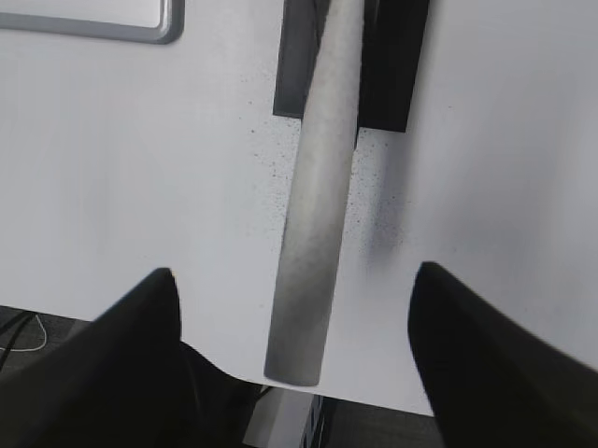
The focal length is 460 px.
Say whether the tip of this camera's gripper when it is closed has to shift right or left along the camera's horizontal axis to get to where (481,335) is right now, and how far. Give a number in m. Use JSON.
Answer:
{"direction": "right", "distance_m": 0.034}

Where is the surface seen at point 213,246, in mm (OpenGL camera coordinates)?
(-58, -27, -304)

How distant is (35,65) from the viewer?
0.288m

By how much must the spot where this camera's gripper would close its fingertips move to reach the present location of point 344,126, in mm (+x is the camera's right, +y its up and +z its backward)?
(14, 50, -16)

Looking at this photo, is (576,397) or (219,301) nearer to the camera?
(576,397)

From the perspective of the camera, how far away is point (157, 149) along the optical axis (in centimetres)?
29.2

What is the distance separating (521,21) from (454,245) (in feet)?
0.432

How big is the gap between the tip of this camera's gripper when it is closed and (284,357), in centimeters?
3.5

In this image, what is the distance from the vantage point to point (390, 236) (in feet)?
0.947

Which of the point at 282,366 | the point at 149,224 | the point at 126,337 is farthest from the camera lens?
the point at 149,224

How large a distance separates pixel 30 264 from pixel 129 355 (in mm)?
282

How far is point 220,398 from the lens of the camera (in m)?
0.326

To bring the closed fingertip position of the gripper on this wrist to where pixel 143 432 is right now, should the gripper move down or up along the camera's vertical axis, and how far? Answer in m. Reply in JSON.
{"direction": "down", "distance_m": 0.022}

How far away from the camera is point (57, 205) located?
1.015 ft

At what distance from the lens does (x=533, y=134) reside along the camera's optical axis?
0.264 metres

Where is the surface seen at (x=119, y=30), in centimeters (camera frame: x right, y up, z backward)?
(-10.7, 10.4, -27.2)

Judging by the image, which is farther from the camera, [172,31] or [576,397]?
[172,31]

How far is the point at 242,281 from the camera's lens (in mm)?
308

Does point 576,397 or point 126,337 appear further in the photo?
point 126,337

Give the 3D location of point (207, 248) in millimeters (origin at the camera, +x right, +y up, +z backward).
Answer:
(-62, -28, -305)

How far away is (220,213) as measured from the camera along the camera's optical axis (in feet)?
0.977

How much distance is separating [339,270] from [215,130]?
11.9cm

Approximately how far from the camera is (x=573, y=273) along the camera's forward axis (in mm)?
281

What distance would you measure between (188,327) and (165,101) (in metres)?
0.154

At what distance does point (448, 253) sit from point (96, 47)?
0.250 meters

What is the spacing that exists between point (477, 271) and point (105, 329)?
9.82 inches

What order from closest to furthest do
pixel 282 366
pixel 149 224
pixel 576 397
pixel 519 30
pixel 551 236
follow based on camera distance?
1. pixel 576 397
2. pixel 282 366
3. pixel 519 30
4. pixel 551 236
5. pixel 149 224
